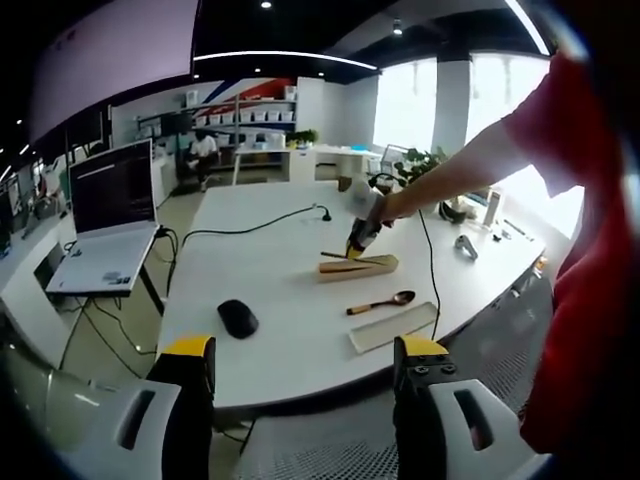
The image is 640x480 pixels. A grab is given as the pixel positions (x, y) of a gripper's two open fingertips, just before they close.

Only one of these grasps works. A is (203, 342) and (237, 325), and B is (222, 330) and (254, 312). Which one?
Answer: B

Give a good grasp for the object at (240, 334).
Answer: [[221, 330], [254, 310]]

